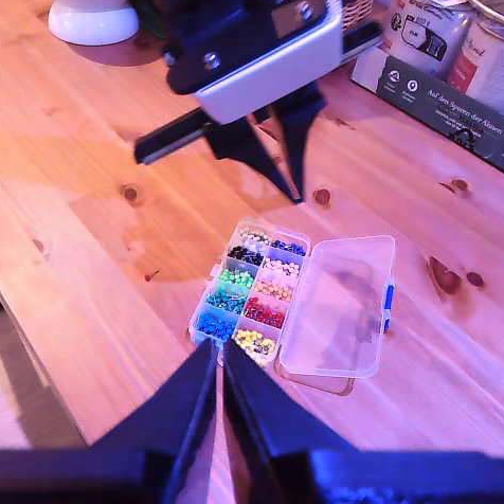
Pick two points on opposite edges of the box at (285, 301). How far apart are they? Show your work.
Physical size ≈ 13.3 cm
Endpoints: (205, 291), (389, 314)
Size in pixels = sqrt((389 - 205)^2 + (314 - 291)^2) = 185 px
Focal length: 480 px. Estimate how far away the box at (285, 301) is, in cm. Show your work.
Distance from the camera = focal length * physical size / size in pixels = 480 * 13.3 / 185 = 34.5 cm
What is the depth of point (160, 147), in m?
0.32
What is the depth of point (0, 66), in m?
0.58
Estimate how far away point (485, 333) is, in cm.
37.2
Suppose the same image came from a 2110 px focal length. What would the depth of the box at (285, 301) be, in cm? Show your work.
Distance from the camera = focal length * physical size / size in pixels = 2110 * 13.3 / 185 = 151.7 cm
